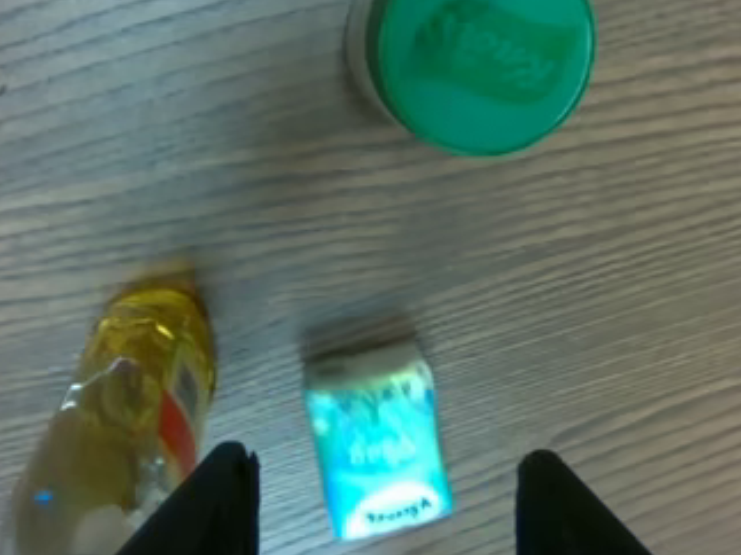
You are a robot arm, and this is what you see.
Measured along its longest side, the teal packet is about 7.3 centimeters.
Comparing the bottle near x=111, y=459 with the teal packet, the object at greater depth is the teal packet.
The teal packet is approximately 4.9 centimeters in width.
